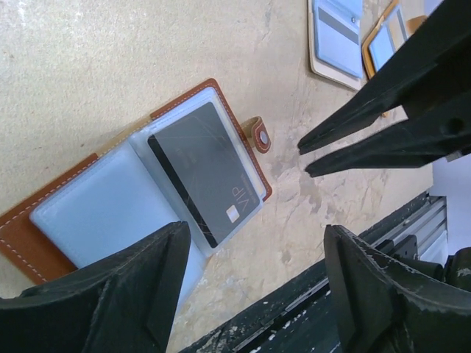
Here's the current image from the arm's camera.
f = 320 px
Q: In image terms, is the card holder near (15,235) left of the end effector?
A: Yes.
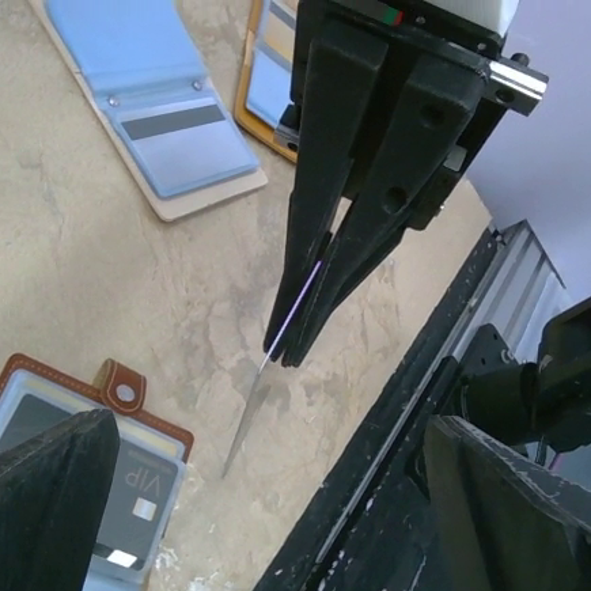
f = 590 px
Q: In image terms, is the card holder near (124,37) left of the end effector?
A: Yes.
